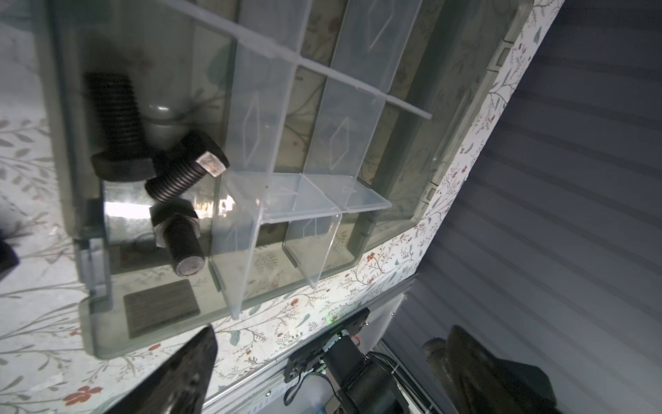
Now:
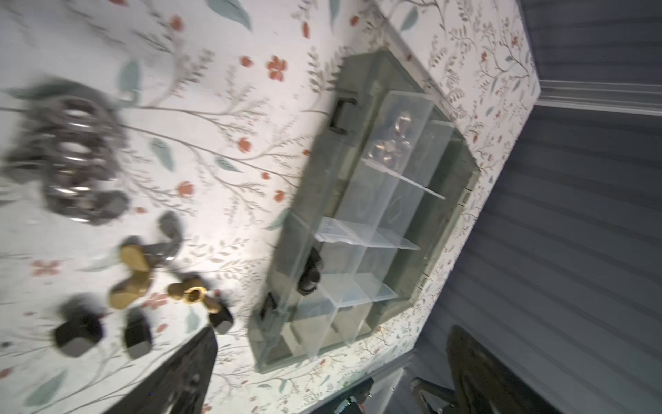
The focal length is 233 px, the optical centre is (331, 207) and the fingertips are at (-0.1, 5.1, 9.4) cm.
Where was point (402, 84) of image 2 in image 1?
out of view
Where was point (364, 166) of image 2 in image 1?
out of view
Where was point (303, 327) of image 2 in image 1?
[224, 266]
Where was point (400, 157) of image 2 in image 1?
out of view
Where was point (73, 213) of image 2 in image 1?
out of view
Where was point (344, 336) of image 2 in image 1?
[306, 272]
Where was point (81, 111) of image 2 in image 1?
out of view
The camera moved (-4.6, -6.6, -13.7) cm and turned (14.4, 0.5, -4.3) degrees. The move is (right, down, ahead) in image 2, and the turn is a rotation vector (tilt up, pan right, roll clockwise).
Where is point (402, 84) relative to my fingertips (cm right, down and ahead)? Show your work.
Match in image 1: out of view, so can't triangulate
Depth ≈ 20.8 cm
Right of the camera ≈ 6.4 cm
Down from the camera ≈ -10.3 cm
From the fingertips = (right, down, depth) - fingertips = (6.4, -10.3, 20.8) - (-0.1, 5.1, 9.4) = (6.5, -15.4, 11.4) cm
Between the fingers? no
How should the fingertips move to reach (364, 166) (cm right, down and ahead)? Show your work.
Match in image 1: out of view, so can't triangulate
Depth ≈ 25.3 cm
Right of the camera ≈ 3.6 cm
Down from the camera ≈ -4.2 cm
From the fingertips = (right, down, depth) - fingertips = (3.6, -4.2, 25.3) - (-0.1, 5.1, 9.4) = (3.7, -9.3, 15.9) cm
Between the fingers? no
